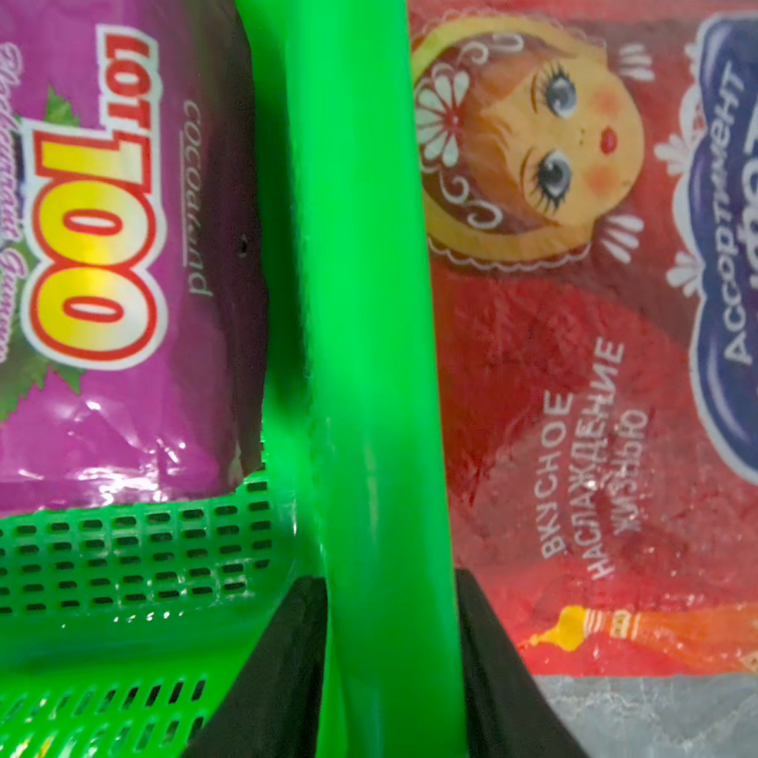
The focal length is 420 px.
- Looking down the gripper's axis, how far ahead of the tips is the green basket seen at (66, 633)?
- 0.033 m.
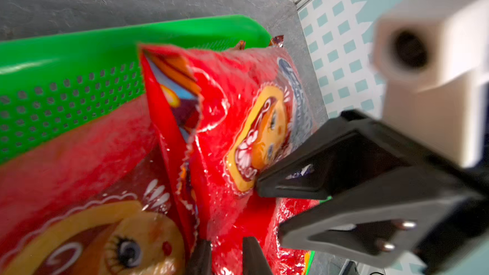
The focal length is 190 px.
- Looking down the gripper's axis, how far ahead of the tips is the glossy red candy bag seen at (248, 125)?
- 0.036 m.
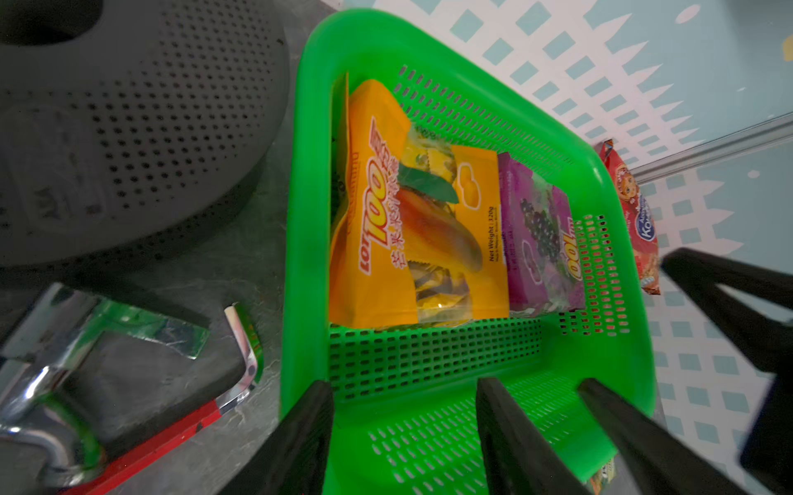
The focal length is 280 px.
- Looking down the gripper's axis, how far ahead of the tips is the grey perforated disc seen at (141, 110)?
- 0.062 m.
